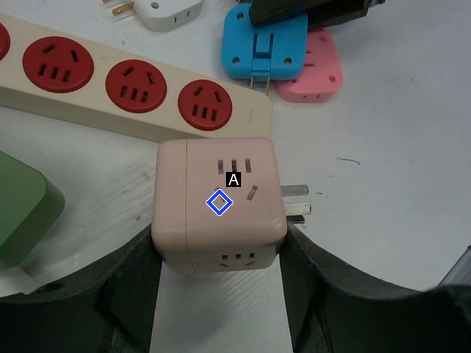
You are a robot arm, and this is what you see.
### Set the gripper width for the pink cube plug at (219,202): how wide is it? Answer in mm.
Width-wise, the pink cube plug at (219,202) comes in at 54 mm.

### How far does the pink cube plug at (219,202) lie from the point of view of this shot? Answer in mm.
The depth of the pink cube plug at (219,202) is 120 mm.

